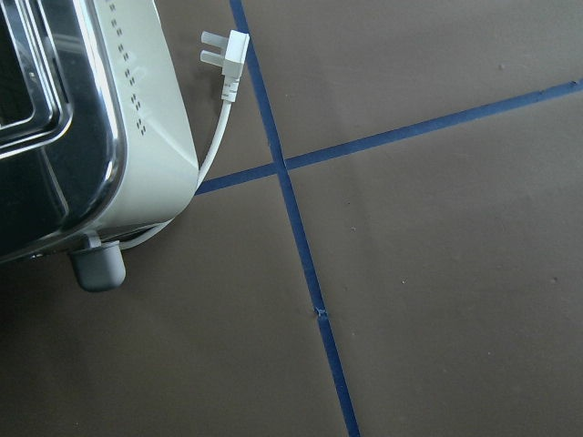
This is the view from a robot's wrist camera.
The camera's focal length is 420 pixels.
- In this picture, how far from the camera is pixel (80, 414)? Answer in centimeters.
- About 36.9 cm.
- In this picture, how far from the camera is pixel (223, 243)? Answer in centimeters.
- About 36.3 cm.
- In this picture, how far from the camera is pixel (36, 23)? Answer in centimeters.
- About 17.7 cm.
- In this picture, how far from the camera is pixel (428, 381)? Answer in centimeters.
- About 36.7 cm.
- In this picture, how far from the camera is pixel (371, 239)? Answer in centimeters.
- About 36.3 cm.
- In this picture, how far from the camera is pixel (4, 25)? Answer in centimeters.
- About 17.9 cm.
